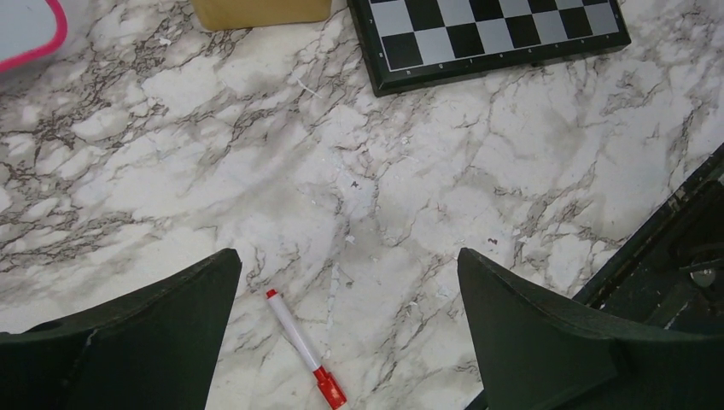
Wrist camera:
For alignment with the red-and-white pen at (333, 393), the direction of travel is left.
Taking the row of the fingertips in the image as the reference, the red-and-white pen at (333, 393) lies below it.
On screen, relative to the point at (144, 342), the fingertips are higher.
